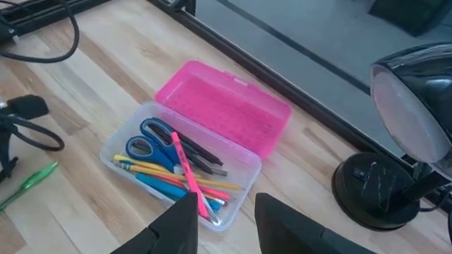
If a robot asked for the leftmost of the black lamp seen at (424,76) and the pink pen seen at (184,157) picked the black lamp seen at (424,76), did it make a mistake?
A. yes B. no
A
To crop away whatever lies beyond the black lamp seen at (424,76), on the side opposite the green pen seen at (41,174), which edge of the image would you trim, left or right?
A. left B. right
B
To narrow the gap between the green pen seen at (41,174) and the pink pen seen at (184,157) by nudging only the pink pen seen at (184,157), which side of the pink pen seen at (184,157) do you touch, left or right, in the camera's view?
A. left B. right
B
